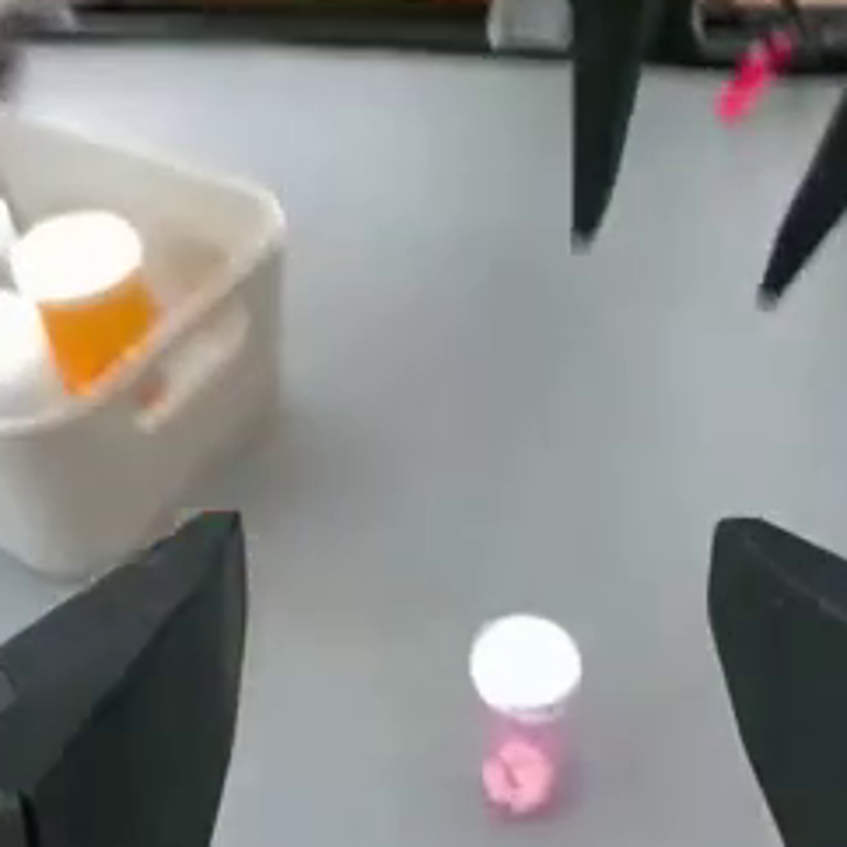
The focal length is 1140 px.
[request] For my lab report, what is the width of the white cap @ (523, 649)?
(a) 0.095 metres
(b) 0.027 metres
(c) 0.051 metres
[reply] (b) 0.027 metres
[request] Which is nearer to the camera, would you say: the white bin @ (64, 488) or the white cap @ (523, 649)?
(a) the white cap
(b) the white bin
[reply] (a) the white cap
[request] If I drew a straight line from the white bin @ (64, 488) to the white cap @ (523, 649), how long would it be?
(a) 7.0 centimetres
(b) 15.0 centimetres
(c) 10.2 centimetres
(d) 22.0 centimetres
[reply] (b) 15.0 centimetres
